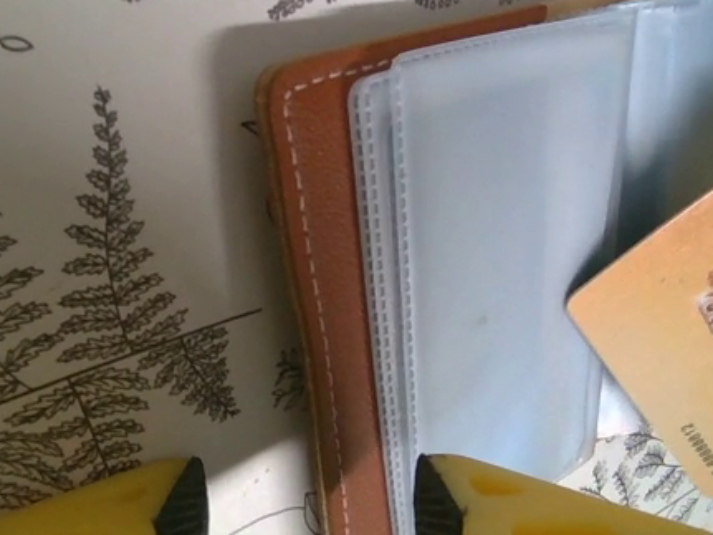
[INFO] pixel (449, 449) depth: 119 mm
[INFO] pixel (65, 144) depth from viewpoint: 69 mm
[INFO] pixel (176, 486) camera distance: 78 mm
